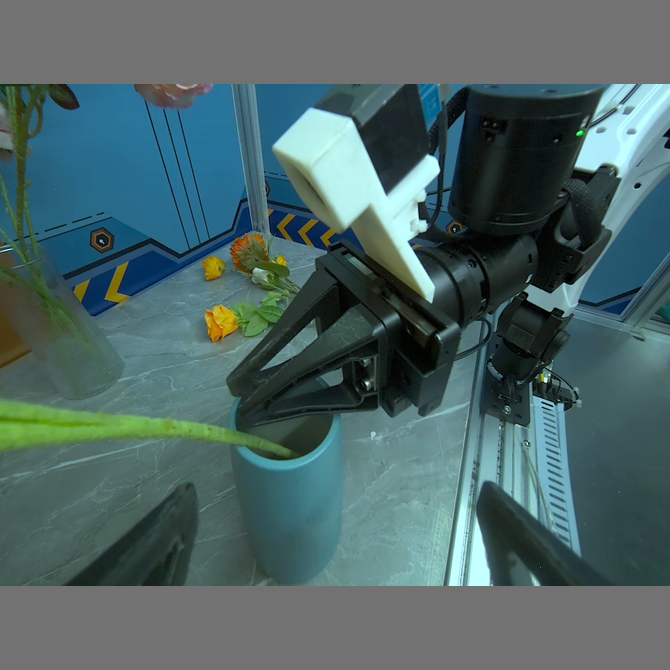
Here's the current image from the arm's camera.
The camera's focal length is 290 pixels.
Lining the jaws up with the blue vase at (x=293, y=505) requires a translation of 2.7 centimetres to the left and 8.5 centimetres down.
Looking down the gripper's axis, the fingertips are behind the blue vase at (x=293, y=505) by 5.7 centimetres.
